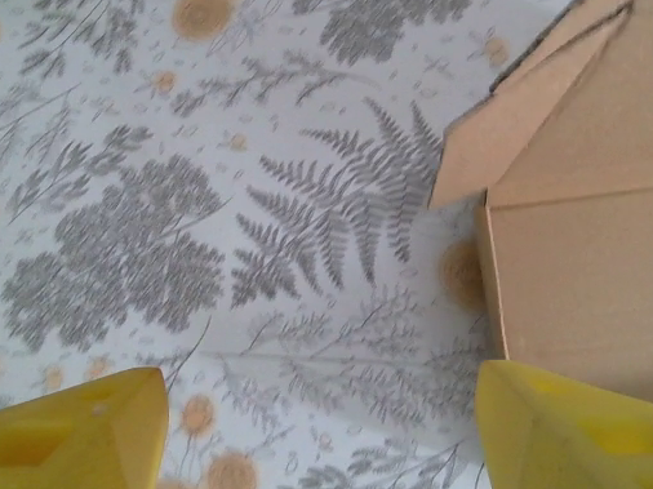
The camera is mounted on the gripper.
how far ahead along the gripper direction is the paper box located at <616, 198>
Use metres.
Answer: 0.166
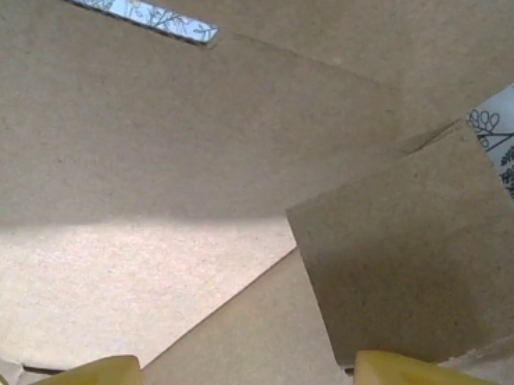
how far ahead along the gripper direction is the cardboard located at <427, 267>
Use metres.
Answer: 0.009
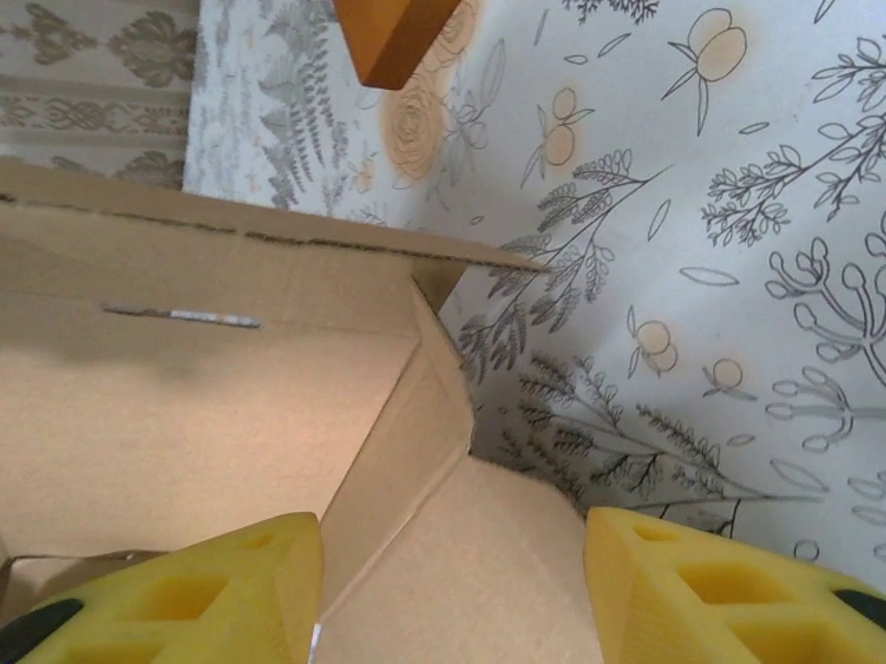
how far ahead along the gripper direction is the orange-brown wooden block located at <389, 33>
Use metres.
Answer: 0.137
